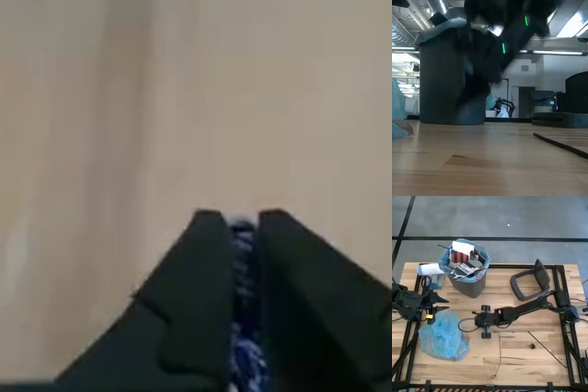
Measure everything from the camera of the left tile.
Query: Which is nearest the camera out of pixel x=303, y=134 and pixel x=159, y=369?
Result: Pixel x=159, y=369
Query: Depth of pixel x=285, y=333 from the viewer? Round it.
Result: ~9 centimetres
Query: What's the depth of pixel x=354, y=84 in this frame? Round it.
Result: ~16 centimetres
Query: Pixel x=123, y=18 — depth? Round it.
Result: ~15 centimetres
